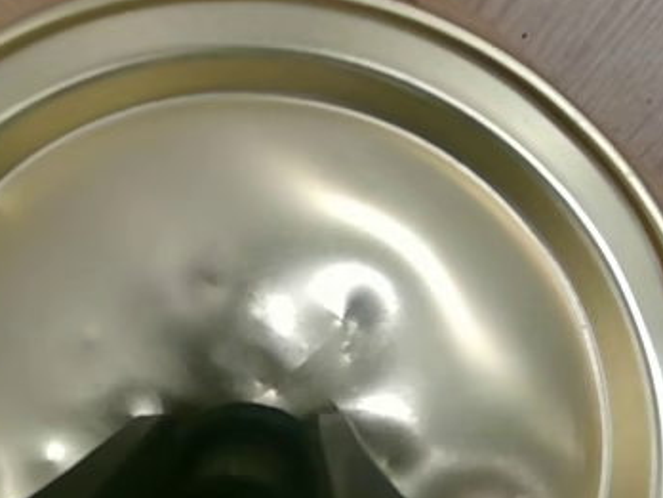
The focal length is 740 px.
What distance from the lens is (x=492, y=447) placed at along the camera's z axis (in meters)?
0.138

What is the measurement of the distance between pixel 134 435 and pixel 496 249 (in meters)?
0.071

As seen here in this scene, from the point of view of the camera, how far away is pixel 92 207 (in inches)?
5.26

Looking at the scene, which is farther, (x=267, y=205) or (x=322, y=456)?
(x=267, y=205)

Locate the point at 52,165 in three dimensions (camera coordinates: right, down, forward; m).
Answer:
(-0.050, -0.015, 0.133)

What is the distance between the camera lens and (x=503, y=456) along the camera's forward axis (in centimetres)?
13.8

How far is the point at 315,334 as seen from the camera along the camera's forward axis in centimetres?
13.6

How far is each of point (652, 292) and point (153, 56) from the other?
9.7 cm

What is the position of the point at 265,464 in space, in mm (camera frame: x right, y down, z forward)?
(-10, 33, 114)

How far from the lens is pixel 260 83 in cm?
13.2

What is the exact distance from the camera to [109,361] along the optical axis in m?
0.134

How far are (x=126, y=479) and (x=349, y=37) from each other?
0.080m

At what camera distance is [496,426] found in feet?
0.452

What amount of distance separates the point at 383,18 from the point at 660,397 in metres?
0.084

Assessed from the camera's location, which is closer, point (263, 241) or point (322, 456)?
point (322, 456)

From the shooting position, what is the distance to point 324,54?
0.129 meters

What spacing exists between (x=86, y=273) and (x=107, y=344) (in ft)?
0.044

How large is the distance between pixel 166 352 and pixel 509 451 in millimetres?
66

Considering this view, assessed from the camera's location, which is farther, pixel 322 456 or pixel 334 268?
pixel 334 268

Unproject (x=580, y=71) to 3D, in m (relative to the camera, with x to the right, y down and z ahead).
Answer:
(0.068, -0.048, 0.204)

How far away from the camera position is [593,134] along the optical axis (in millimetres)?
129
